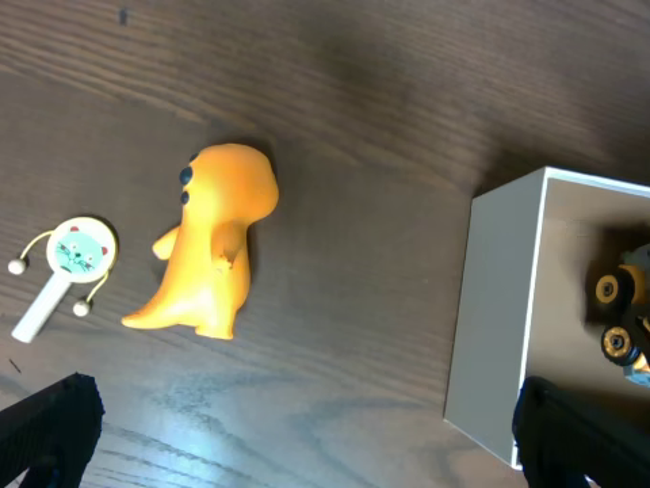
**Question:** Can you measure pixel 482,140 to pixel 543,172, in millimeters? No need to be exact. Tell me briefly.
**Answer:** My estimate is 114 millimeters.

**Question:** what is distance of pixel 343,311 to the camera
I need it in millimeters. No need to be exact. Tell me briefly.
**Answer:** 358 millimeters from the camera.

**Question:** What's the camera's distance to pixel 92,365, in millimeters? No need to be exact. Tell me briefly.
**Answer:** 325 millimeters.

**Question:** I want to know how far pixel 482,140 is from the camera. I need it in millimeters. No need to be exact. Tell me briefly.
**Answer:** Looks like 391 millimeters.

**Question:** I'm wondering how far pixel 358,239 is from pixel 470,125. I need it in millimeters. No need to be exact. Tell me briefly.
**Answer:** Approximately 144 millimeters.

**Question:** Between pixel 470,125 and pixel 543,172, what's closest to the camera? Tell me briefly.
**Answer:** It looks like pixel 543,172 is nearer.

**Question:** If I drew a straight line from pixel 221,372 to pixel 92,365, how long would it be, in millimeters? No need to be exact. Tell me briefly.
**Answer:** approx 98 millimeters

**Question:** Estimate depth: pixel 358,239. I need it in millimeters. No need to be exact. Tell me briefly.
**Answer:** Depth: 366 millimeters.

